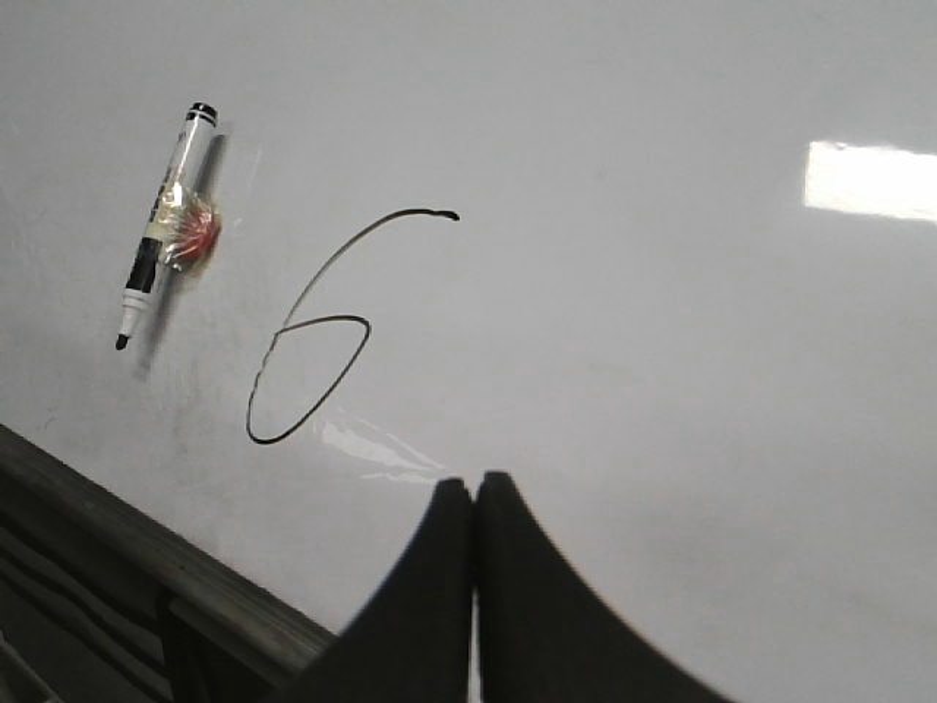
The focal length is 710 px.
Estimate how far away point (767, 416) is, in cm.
23.0
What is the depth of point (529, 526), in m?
0.095
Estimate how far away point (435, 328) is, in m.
0.304
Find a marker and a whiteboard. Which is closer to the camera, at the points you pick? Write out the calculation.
Marker: at (191, 153), depth ≈ 39.1 cm
Whiteboard: at (688, 352), depth ≈ 24.9 cm
Depths: 24.9 < 39.1
Closer: whiteboard
